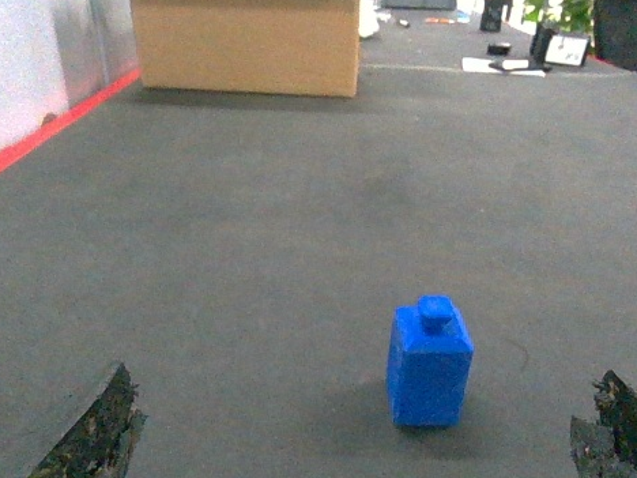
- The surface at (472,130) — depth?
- It's roughly 100.9 cm from the lens.
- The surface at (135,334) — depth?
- It's roughly 46.2 cm from the lens.
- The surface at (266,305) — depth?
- It's roughly 50.4 cm from the lens.
